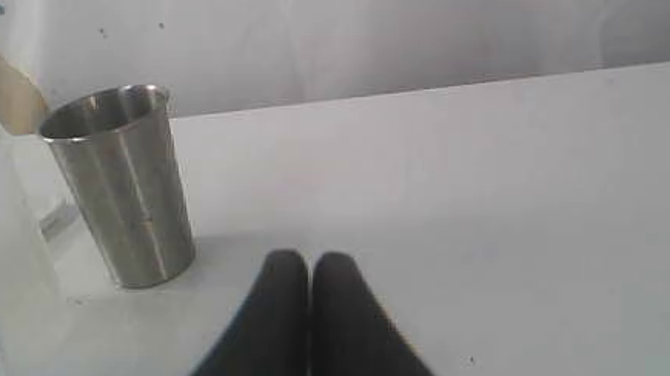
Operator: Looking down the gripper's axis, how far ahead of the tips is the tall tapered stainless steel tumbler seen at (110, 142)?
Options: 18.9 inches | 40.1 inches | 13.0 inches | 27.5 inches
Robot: 13.0 inches
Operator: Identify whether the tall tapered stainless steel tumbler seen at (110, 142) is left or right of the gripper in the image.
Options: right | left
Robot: left
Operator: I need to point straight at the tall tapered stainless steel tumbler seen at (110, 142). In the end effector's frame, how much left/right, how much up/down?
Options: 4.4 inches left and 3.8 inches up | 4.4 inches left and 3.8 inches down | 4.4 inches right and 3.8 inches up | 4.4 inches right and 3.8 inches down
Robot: 4.4 inches left and 3.8 inches down
